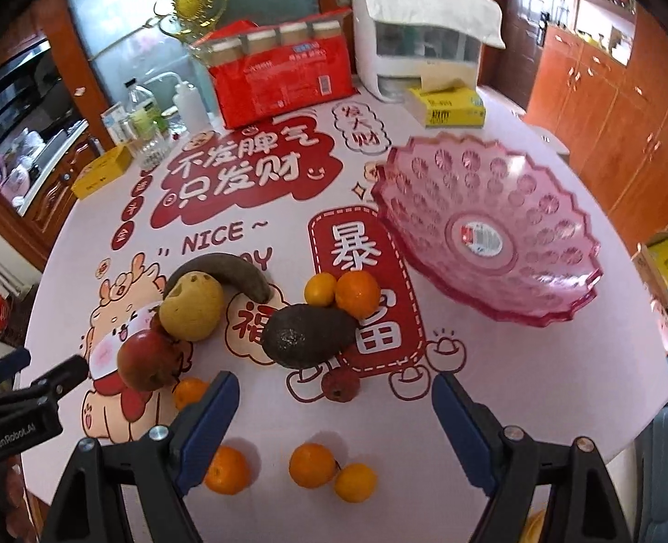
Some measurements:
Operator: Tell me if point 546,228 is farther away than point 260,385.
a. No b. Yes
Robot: b
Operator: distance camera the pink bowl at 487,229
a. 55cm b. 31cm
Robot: b
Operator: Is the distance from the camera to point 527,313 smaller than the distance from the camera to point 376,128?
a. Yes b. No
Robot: a
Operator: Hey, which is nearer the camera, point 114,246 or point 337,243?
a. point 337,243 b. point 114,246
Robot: a
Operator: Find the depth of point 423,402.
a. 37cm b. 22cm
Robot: b
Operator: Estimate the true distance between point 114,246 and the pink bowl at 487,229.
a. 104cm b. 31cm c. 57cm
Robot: c
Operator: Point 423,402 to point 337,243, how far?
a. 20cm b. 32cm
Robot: a
